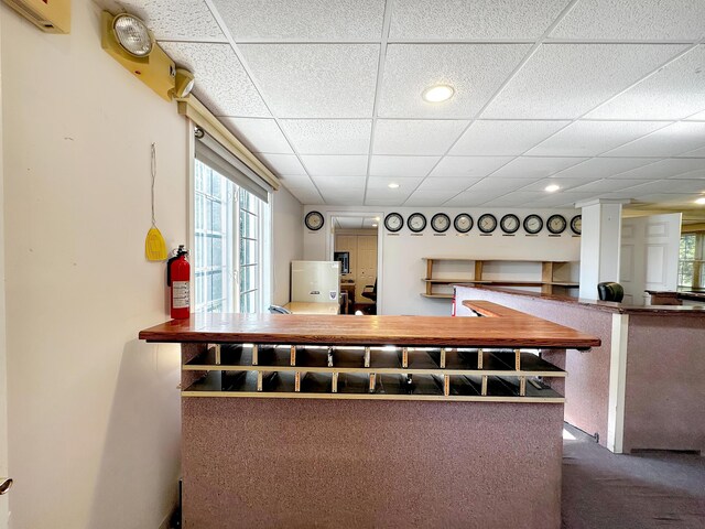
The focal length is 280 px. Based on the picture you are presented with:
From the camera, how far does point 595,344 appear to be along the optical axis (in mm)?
1044

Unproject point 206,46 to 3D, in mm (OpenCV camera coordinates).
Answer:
(-608, -906, 1182)

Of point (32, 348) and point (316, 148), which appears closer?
point (32, 348)

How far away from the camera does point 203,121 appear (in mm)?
1612

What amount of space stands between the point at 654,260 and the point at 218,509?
17.9 ft

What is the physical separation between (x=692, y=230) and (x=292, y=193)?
797cm

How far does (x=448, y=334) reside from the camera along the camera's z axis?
1073 mm

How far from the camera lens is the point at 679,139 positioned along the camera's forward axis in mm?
1979

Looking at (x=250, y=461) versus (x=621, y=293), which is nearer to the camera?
(x=250, y=461)

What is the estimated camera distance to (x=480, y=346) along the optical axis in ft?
3.48

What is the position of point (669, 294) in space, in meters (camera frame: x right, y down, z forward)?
(3.52, 0.34, 3.16)

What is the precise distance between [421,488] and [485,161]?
7.98ft

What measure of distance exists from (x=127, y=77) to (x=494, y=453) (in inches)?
84.4

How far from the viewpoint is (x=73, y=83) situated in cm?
91

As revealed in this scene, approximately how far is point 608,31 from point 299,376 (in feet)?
5.86

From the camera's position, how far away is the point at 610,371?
1.98 meters

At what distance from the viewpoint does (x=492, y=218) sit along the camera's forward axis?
476 cm

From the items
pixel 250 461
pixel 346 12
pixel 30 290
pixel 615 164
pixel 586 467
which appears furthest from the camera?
pixel 615 164

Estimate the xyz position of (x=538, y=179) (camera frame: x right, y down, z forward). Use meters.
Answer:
(1.98, -0.91, 3.03)

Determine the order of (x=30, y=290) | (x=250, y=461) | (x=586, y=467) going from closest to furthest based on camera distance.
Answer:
1. (x=30, y=290)
2. (x=250, y=461)
3. (x=586, y=467)

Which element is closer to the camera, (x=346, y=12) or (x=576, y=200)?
(x=346, y=12)

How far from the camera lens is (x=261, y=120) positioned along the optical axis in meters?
1.79

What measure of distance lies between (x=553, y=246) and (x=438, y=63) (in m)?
4.68
